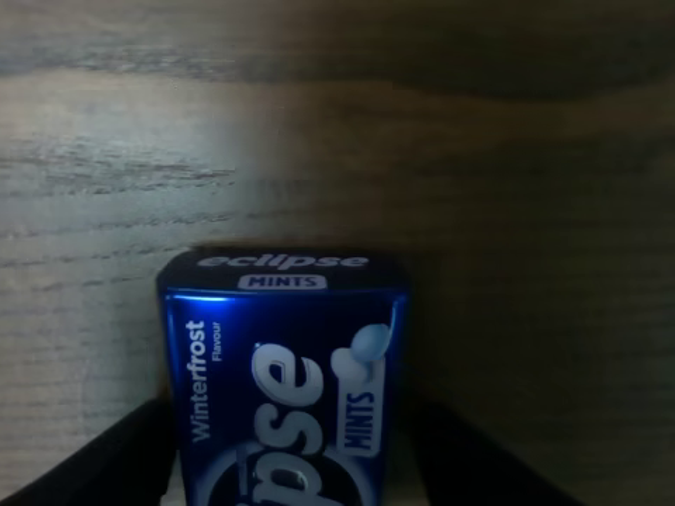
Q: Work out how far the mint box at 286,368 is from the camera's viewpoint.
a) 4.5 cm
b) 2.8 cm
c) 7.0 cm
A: c) 7.0 cm
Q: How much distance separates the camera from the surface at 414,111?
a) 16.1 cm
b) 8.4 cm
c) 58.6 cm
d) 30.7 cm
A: b) 8.4 cm
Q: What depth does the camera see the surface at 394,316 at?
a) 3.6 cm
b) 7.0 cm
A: b) 7.0 cm
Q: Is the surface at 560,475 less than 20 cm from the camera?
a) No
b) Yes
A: b) Yes
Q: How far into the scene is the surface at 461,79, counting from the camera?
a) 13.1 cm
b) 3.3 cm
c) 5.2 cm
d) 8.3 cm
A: d) 8.3 cm
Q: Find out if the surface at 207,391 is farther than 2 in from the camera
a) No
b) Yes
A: b) Yes
